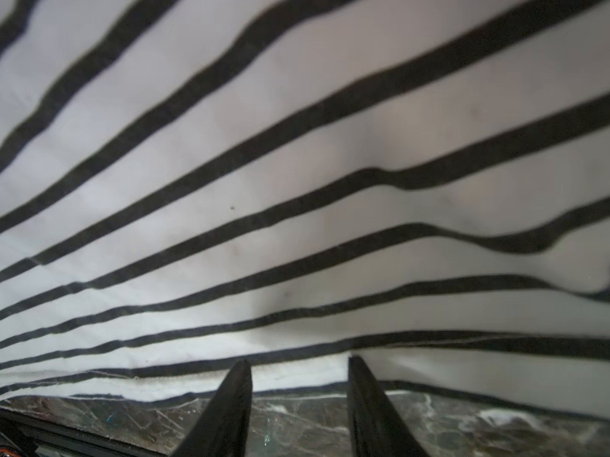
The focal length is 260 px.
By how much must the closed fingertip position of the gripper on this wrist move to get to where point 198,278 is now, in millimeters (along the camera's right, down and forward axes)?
(-40, -32, 3)

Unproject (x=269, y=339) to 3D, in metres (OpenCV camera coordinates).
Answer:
(-0.015, 0.042, 0.105)

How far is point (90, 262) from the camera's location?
4.22 inches

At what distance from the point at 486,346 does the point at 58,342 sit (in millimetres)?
222

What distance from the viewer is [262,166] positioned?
70mm

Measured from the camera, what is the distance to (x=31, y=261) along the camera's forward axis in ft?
0.382

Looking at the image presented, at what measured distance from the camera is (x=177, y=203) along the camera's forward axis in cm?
8.2

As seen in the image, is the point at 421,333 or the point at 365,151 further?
the point at 421,333

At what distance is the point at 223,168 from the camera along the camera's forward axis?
73 millimetres

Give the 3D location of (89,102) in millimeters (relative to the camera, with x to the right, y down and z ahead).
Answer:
(-61, -33, 70)

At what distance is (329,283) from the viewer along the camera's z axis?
0.279 feet

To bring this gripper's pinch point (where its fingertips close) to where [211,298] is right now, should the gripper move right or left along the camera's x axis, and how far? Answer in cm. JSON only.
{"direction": "left", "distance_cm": 3.5}

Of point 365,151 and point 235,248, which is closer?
point 365,151

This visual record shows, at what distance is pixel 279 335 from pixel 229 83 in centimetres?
8.4

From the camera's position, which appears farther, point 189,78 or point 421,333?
point 421,333

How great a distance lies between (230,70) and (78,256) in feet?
0.338

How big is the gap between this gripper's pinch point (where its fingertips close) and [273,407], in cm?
5.1

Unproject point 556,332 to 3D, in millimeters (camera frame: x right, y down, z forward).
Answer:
(72, 28, 76)

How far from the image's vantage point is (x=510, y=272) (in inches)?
2.81

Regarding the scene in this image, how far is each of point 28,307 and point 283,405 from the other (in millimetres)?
151

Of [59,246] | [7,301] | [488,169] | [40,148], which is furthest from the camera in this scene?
[7,301]

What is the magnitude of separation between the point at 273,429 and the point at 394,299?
0.363ft

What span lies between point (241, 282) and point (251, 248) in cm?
1.6

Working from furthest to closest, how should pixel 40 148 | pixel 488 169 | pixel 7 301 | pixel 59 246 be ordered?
pixel 7 301 > pixel 59 246 > pixel 40 148 > pixel 488 169

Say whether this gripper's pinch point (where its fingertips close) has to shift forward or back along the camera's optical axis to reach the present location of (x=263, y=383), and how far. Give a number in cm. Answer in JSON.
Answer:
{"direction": "forward", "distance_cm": 2.6}

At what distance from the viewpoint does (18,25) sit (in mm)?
64

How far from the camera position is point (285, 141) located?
0.215ft
